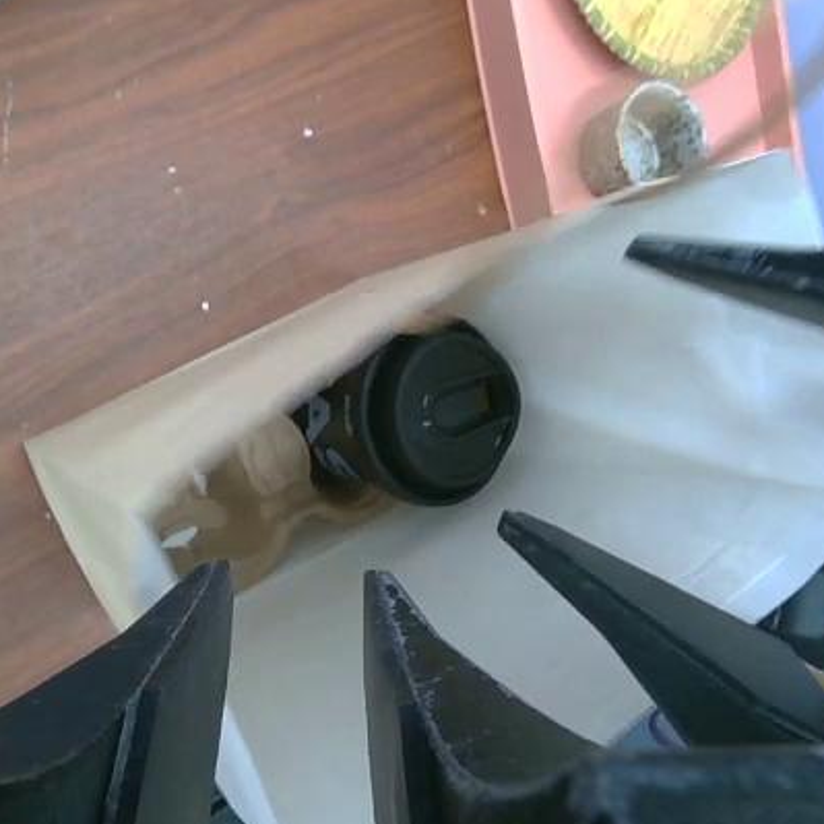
The black lid at 442,399 lies ahead of the gripper tips, along the gripper axis, by 17.4 cm.
The estimated depth of the paper bag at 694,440 from the camera is 29.7 cm.
To grasp the paper bag, the jaws have to slide right.
With respect to the fingers, the black lid at 442,399 is located on the right.
